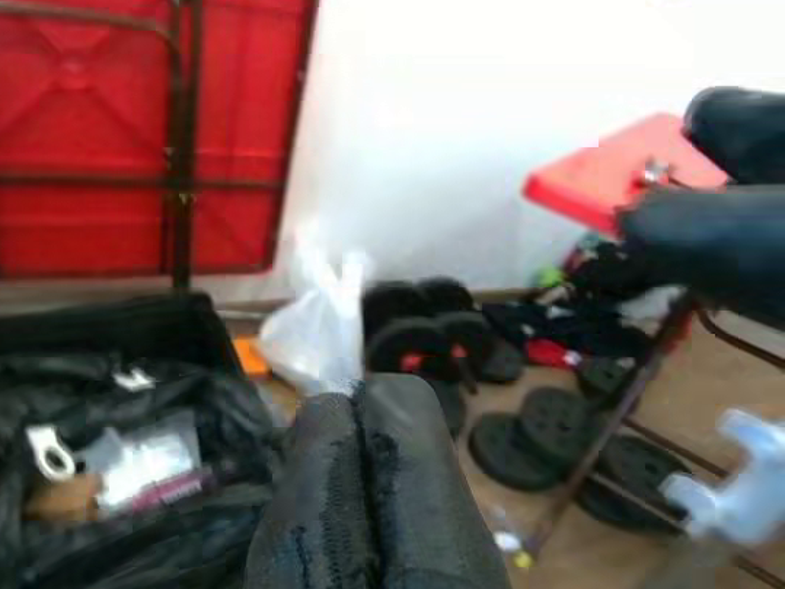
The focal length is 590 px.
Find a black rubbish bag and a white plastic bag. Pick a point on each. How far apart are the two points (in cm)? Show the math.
Black rubbish bag: pixel (29, 588), depth ≈ 74.7 cm
White plastic bag: pixel (310, 340), depth ≈ 132.3 cm
Offset in the image plane ≈ 44.8 cm
Depth offset = 132.3 − 74.7 = 57.6 cm
Distance = √(offset in the image plane² + depth offset²) = √(44.8² + 57.6²) = 73.0 cm
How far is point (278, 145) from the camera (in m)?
1.224
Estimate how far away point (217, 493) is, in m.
0.852
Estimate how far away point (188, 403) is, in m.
1.005
